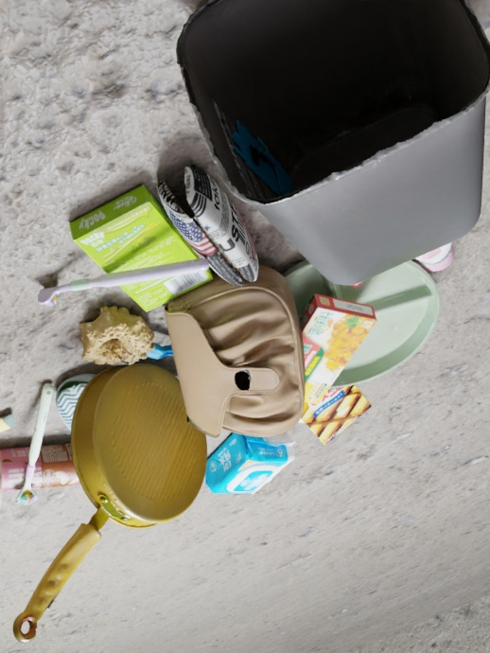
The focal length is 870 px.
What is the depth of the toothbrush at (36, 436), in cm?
110.1
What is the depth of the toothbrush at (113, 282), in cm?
86.3
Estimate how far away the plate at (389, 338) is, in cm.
103.6
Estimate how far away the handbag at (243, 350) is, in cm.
97.2
